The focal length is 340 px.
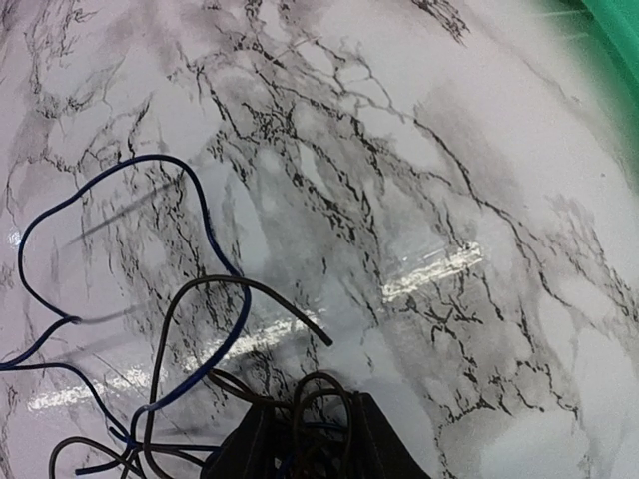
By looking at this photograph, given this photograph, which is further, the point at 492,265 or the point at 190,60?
the point at 190,60

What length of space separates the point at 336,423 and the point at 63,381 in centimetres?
11.3

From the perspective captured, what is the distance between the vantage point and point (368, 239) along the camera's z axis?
107 millimetres

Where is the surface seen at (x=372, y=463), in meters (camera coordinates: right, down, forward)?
(0.014, 0.051, 0.065)

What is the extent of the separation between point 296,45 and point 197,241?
0.087 meters

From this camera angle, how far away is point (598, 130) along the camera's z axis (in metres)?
0.103

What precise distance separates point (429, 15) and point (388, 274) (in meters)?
0.112

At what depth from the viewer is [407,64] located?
0.117 metres

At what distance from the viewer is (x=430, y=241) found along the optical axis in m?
0.104

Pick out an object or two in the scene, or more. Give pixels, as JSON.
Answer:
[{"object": "dark blue strand", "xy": [204, 215]}]

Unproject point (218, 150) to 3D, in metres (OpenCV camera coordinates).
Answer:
(-0.034, -0.032, 0.120)

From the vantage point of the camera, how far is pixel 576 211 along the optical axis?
0.099m

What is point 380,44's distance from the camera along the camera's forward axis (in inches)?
4.75

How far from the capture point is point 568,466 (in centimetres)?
8.1

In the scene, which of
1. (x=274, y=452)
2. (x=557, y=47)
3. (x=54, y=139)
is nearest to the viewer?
(x=274, y=452)

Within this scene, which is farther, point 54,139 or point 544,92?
point 54,139

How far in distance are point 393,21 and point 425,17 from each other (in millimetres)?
15

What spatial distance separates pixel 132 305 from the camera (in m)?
0.113
